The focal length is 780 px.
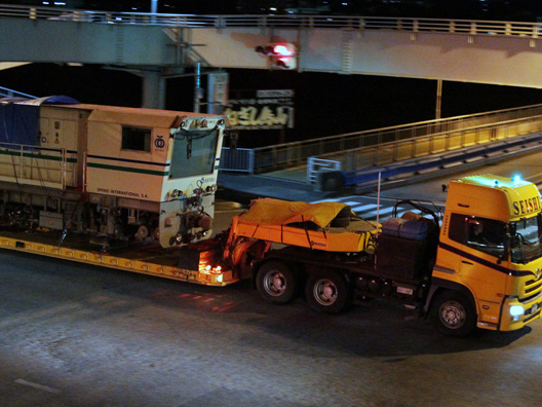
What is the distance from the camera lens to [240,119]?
121 ft

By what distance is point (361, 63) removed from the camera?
109 ft

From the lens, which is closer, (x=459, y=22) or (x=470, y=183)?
(x=470, y=183)

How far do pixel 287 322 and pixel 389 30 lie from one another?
791 inches

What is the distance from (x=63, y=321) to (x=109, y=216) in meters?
4.67

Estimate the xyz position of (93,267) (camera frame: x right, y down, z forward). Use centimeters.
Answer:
(-438, 159, 1906)

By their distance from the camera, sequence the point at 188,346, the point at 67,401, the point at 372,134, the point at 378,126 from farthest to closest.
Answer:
the point at 378,126 > the point at 372,134 > the point at 188,346 > the point at 67,401

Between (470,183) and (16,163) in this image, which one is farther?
(16,163)

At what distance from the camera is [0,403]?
35.9 ft

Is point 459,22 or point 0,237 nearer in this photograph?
point 0,237

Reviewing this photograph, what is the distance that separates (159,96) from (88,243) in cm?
2011

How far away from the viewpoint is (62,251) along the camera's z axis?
61.5ft

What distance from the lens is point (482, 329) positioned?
1537cm

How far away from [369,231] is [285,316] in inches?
95.3

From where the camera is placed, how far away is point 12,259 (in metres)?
19.4

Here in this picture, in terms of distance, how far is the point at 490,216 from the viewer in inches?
556

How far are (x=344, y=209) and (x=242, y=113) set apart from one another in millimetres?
20979

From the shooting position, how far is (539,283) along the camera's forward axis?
48.9 ft

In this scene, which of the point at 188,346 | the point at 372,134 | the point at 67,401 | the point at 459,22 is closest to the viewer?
the point at 67,401

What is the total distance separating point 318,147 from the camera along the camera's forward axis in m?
36.6

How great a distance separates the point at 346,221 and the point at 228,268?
280cm

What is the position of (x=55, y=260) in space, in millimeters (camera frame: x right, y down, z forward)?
(-5457, 1449, 19488)

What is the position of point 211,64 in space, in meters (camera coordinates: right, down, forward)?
(-2.77, -6.54, 36.36)
